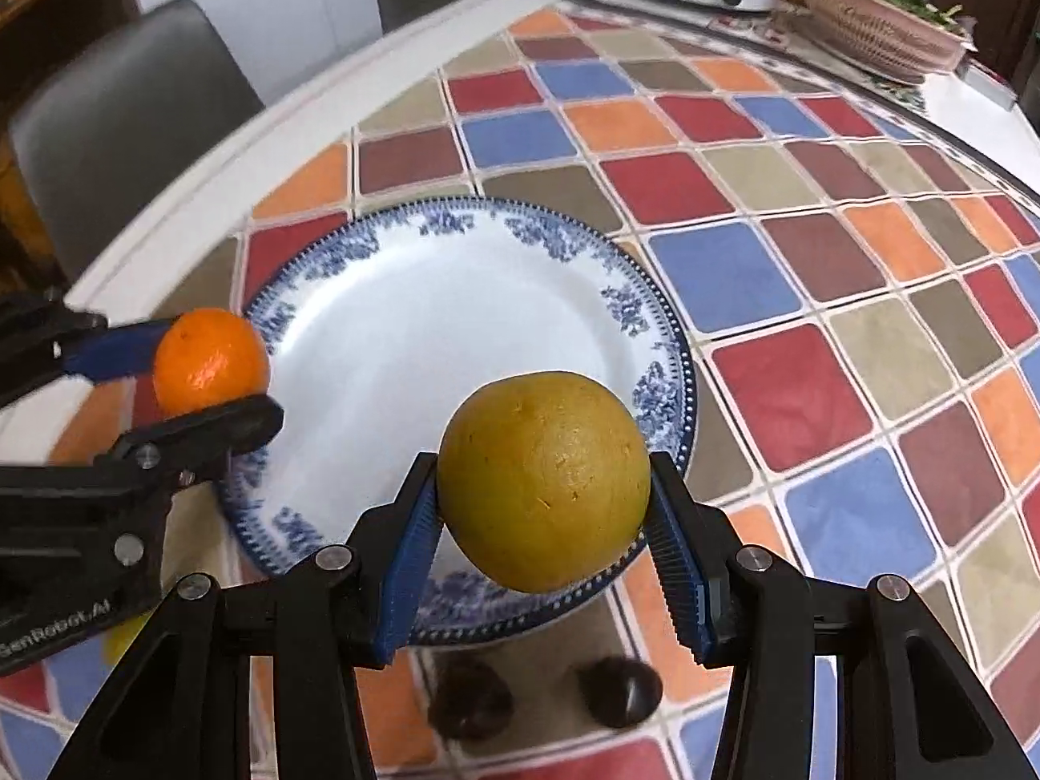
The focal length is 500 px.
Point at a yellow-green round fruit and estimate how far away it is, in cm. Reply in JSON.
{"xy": [544, 480], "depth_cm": 8.8}
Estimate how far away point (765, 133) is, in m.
0.337
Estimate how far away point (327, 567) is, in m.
0.068
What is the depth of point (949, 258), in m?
0.269
